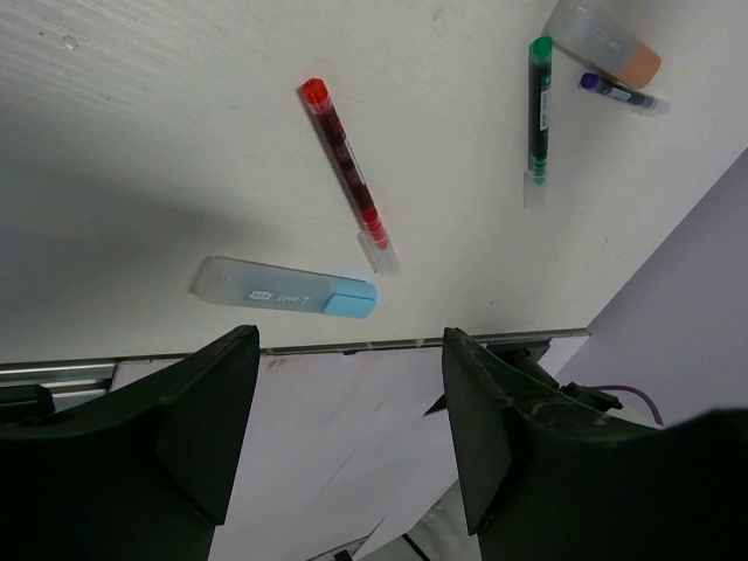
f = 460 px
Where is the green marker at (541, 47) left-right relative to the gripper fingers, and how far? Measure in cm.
About 9.9 cm to the right.
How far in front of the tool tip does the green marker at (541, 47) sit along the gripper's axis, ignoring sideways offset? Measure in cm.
Around 17.2 cm forward.
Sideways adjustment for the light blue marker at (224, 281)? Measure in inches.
About 2.4 in to the left.
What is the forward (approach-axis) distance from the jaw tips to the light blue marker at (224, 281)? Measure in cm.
5.7 cm or so.
